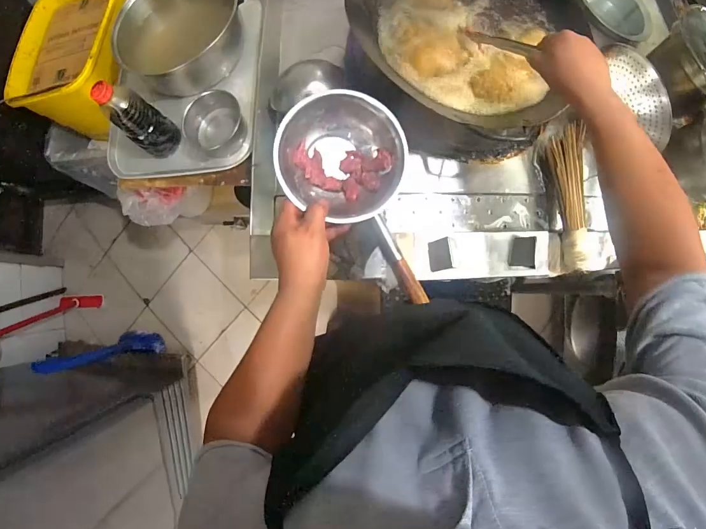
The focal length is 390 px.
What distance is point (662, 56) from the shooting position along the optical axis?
1.868ft

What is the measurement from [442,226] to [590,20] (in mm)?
678

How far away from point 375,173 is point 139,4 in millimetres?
654

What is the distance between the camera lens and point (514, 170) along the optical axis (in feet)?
2.314

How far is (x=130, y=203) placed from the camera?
82.4cm

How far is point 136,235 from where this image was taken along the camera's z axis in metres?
1.341

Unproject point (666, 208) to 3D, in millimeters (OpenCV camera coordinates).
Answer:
(289, -46, 272)

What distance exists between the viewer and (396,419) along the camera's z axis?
0.872 ft

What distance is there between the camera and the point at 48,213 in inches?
50.88

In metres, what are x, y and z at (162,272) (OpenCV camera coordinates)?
(-0.716, 0.040, 1.353)

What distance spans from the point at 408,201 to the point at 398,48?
27.6 cm

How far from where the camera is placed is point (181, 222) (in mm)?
1379

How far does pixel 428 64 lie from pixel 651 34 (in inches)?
29.74

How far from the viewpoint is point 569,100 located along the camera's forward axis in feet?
1.172

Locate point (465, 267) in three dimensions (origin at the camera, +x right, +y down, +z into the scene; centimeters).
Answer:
(19.4, 0.6, 66.0)

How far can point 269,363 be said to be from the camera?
0.408 meters

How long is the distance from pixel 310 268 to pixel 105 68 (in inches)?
31.57

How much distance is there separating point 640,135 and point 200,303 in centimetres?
142.6
